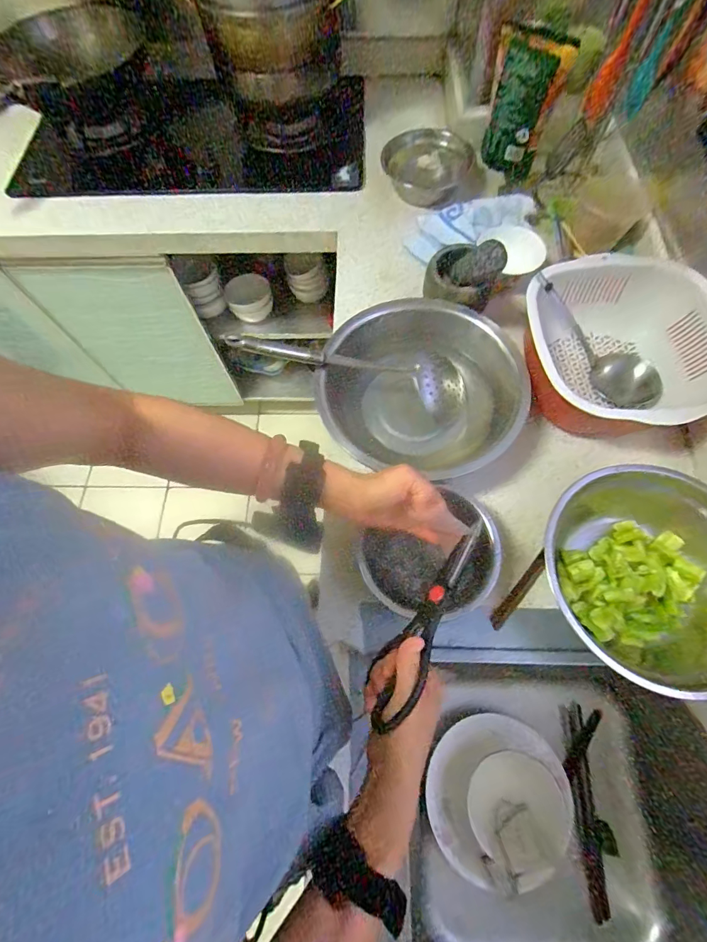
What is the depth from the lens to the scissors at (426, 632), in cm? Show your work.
Opposite edges: (472, 525), (397, 726)
Real size parallel to the image plane ≈ 20.0 cm
Size in pixels = √((472 - 397)² + (726 - 525)²) = 215 px
Focal length ≈ 400 px
Depth = focal length · real size / size in pixels = 400 · 20.0 / 215 = 37.2 cm
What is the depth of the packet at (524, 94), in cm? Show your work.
Opposite edges: (546, 26), (494, 171)
Real size parallel to the image plane ≈ 27.6 cm
Size in pixels = √((546 - 494)² + (171 - 26)²) = 154 px
Depth = focal length · real size / size in pixels = 400 · 27.6 / 154 = 71.7 cm
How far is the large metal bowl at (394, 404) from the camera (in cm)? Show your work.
Opposite edges: (315, 389), (530, 389)
Real size parallel to the image plane ≈ 30.9 cm
Size in pixels = 530 - 315 = 215 px
Depth = focal length · real size / size in pixels = 400 · 30.9 / 215 = 57.5 cm
